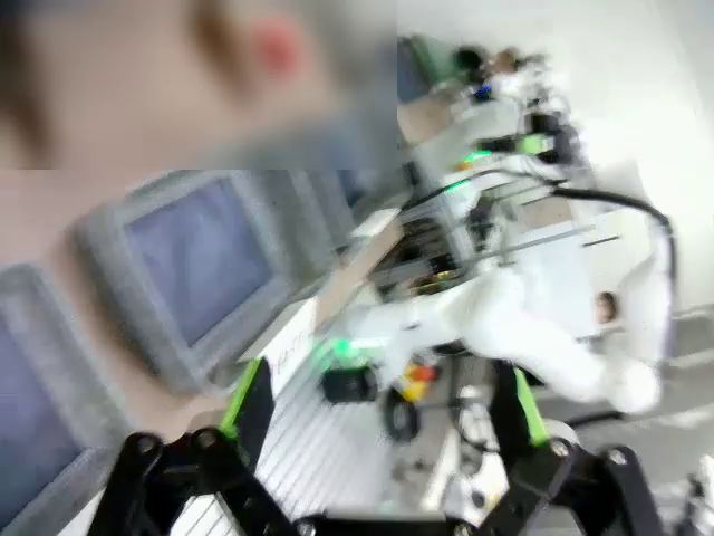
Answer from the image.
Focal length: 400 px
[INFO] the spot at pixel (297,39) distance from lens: 32 inches
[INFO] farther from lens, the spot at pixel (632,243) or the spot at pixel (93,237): the spot at pixel (632,243)
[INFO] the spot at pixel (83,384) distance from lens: 12 inches
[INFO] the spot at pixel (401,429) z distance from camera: 40 inches
